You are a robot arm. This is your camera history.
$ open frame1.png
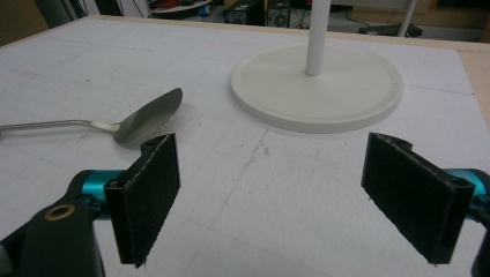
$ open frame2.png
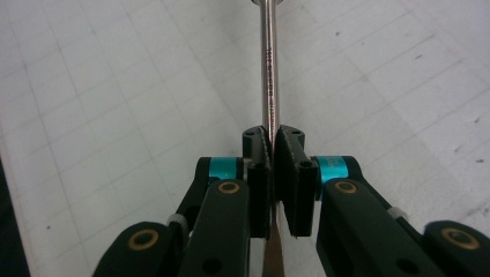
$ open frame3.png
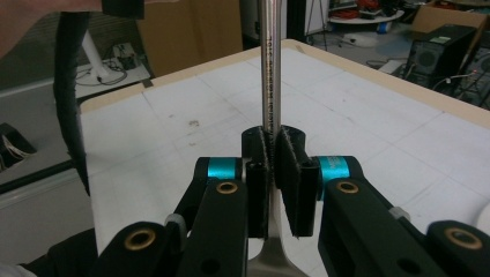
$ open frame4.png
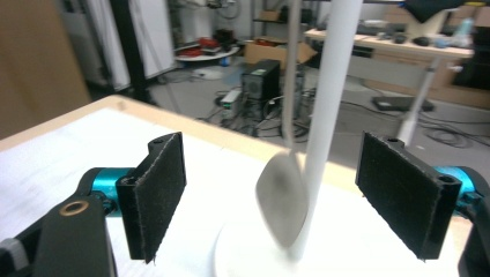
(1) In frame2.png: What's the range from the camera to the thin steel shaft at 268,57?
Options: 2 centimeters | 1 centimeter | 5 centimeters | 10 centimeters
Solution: 10 centimeters
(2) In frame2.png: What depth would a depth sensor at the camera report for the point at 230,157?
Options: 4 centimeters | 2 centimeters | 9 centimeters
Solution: 9 centimeters
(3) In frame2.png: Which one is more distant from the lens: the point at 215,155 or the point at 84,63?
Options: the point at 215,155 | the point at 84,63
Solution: the point at 84,63
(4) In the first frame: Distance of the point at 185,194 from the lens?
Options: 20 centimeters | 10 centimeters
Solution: 20 centimeters
